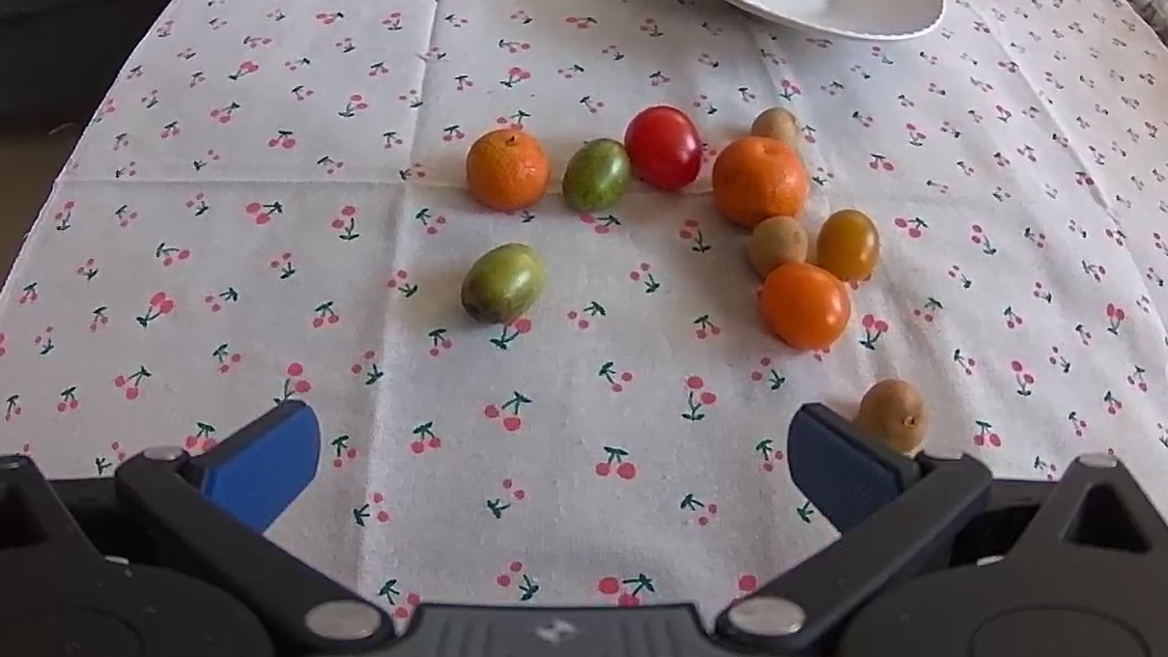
Looking at the green fruit at (506,280), how wide is it? About 0.036 metres
gripper aperture needed for the red tomato? About 0.034 metres
What distance is the red tomato from the camera at? About 0.323 metres
What depth would a depth sensor at the camera report for the green fruit at (506,280)? About 0.275 metres
